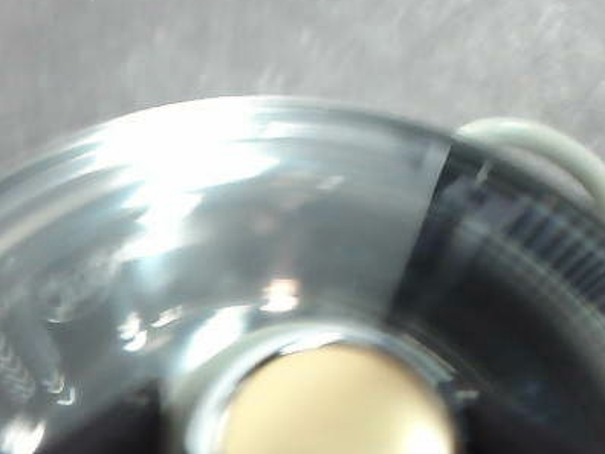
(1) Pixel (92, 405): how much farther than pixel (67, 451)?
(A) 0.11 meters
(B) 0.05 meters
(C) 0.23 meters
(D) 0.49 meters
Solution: (A)
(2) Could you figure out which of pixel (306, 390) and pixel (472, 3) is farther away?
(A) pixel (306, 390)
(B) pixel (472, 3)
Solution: (B)
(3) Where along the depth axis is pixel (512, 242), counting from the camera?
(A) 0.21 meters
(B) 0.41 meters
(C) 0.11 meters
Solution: (A)
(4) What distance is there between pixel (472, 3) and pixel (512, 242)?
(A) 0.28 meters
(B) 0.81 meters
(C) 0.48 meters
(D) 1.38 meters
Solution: (A)
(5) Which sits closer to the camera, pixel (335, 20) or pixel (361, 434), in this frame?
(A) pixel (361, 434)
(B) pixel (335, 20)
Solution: (A)
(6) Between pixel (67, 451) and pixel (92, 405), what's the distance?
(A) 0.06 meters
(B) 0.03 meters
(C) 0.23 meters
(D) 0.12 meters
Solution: (D)
